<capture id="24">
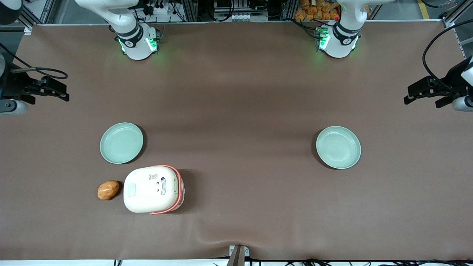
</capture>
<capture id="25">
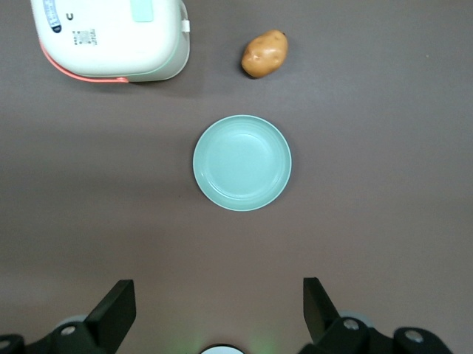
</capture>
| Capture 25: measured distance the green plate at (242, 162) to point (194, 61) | 22 cm. |
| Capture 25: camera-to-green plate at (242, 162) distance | 59 cm. |
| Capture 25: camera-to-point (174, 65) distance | 46 cm. |
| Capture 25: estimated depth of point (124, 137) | 59 cm. |
